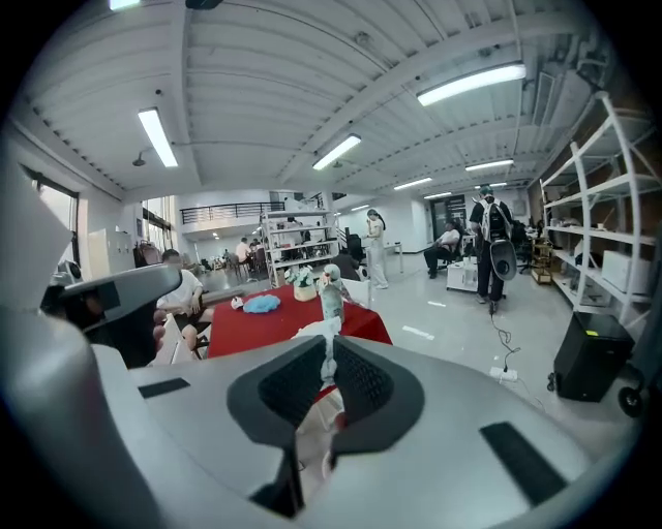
Need depth of pixel (344,185) from the camera. 4.84 m
Estimate how far from the lens pixel (431,293) is. 2.31 m
If I'm looking through this camera, how far away is pixel (360,313)? 0.59 m
Estimate how far pixel (247,170) lies from pixel (431,293) in the physical scene. 4.44 m
How far away does pixel (318,176) sit from the point where this was shot? 4.06 m
Checking: how far is pixel (247,170) from my camera right now? 2.97 m
camera distance: pixel (359,255) less than pixel (313,122)? Write 1 for yes and 0 for no. 0
